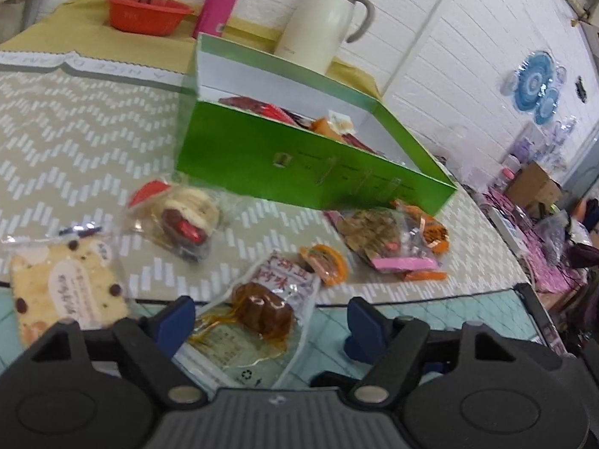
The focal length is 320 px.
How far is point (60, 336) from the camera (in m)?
0.074
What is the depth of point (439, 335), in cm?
8.9
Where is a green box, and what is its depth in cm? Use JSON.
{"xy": [312, 168], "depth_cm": 24.3}
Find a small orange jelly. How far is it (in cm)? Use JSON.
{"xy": [325, 263], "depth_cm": 21.4}
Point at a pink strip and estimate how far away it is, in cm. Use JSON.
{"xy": [403, 264], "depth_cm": 23.1}
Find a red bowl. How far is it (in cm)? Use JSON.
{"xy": [146, 12], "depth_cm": 42.1}
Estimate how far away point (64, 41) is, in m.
0.329
